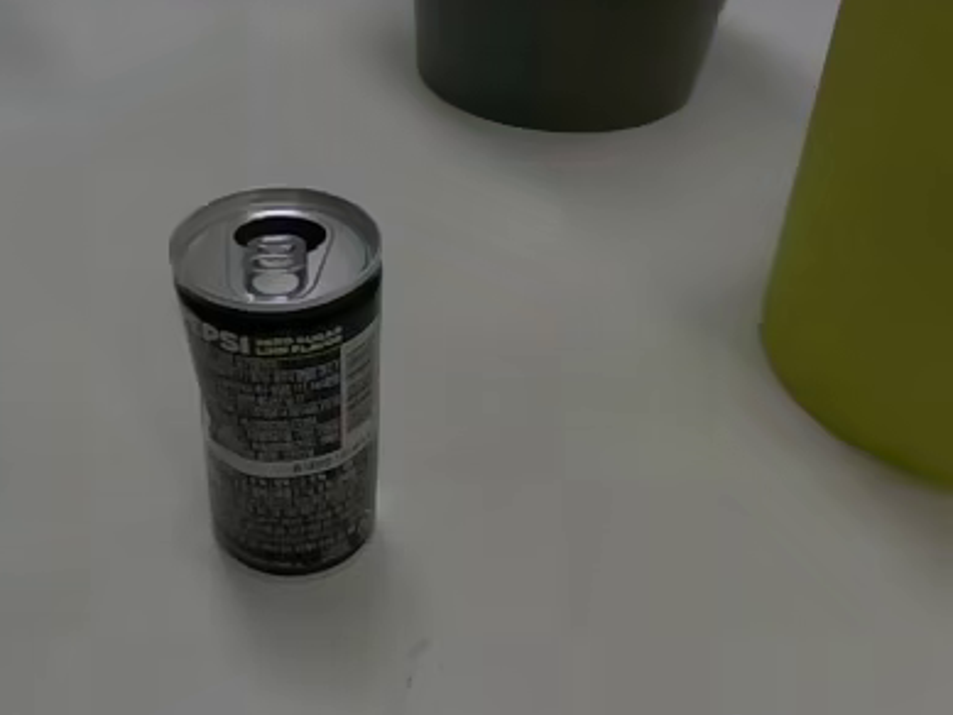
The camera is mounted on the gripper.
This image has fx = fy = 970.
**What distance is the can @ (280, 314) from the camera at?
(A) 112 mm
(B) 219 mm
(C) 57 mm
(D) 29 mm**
(B) 219 mm

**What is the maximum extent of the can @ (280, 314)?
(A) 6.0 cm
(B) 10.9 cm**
(B) 10.9 cm

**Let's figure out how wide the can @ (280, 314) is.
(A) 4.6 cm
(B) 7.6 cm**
(A) 4.6 cm

